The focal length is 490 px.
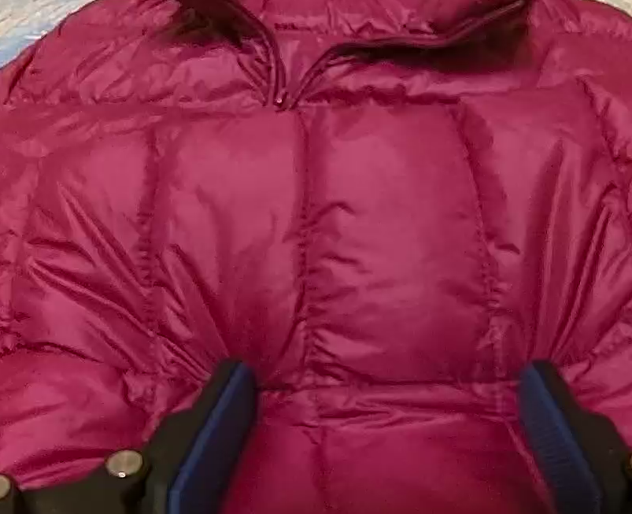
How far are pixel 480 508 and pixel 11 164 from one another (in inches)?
7.54

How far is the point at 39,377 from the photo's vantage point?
4.22 inches

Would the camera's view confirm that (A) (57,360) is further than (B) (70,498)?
Yes

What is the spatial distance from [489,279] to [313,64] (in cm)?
12.9

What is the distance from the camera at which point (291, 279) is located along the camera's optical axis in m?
0.115

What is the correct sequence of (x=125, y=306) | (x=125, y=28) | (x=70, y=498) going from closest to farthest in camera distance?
(x=70, y=498)
(x=125, y=306)
(x=125, y=28)

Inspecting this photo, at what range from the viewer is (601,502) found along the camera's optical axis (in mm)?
57

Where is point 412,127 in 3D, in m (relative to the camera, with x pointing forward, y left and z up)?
(0.134, -0.027, 0.038)

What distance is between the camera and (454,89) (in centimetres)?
16.2

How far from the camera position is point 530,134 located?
0.125 m

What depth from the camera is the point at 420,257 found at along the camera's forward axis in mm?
111

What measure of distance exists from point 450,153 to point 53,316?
11.8cm

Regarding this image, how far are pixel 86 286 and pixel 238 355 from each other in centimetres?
4.7

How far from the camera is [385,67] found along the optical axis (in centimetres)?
17.7

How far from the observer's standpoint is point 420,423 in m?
0.103

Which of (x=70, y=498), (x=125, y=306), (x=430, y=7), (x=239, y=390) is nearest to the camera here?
(x=70, y=498)

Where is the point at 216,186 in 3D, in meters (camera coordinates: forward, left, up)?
(0.132, 0.028, 0.019)

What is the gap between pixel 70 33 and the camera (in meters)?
0.239

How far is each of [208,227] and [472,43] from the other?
0.402 feet

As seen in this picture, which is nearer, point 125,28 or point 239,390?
point 239,390

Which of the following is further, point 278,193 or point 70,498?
point 278,193

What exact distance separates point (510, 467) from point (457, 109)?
10.3 centimetres

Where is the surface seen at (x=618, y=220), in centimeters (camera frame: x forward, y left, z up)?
(10.5, -7.7, 0.9)
